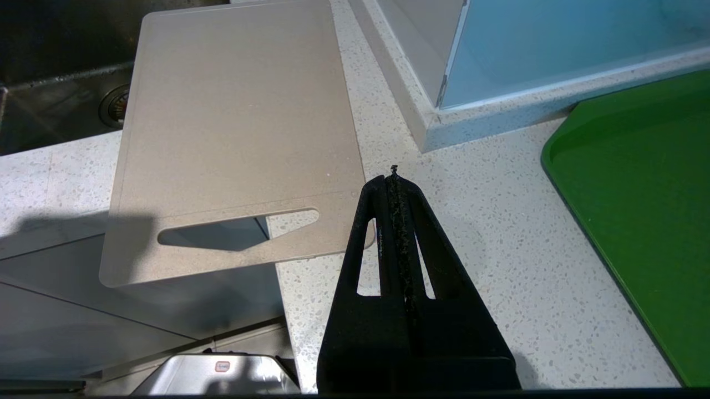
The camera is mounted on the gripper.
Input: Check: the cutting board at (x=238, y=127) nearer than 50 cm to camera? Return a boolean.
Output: True
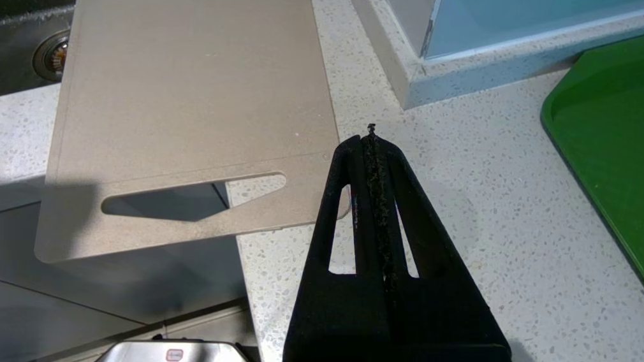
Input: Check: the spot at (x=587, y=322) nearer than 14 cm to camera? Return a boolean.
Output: False
